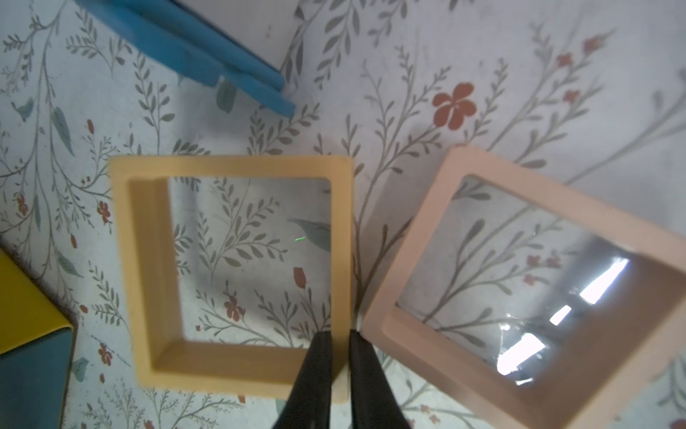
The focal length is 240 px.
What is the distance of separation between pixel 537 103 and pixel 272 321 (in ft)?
0.46

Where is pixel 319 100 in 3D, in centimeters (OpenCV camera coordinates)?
(-0.9, -4.3, 10.0)

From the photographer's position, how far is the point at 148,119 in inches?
5.30

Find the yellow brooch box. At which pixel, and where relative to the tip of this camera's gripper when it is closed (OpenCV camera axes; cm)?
[230, 266], offset (-6.0, -2.2, 3.5)

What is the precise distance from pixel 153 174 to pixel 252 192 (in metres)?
0.04

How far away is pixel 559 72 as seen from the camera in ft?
0.24

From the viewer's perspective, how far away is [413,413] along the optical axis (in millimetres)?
106

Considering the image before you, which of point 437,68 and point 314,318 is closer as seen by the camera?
point 437,68

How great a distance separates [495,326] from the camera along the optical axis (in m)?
0.09

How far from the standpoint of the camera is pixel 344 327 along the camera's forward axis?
0.09m

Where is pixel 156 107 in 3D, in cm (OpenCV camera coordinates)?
(-10.1, -5.3, 13.1)

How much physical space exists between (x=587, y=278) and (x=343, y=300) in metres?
0.08

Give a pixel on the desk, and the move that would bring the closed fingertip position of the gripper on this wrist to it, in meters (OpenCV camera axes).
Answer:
(464, 48), offset (0.041, -0.101, -0.014)

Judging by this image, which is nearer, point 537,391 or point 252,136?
point 537,391

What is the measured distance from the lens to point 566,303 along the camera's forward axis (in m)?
0.08

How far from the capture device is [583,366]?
73mm

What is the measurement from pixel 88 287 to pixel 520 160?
0.912 ft

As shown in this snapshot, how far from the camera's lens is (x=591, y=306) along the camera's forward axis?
0.08m

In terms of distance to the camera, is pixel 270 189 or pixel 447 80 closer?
pixel 447 80
